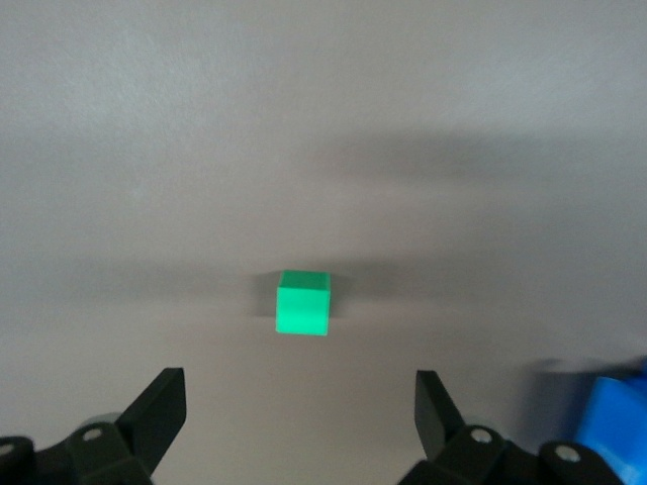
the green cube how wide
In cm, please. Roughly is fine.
3
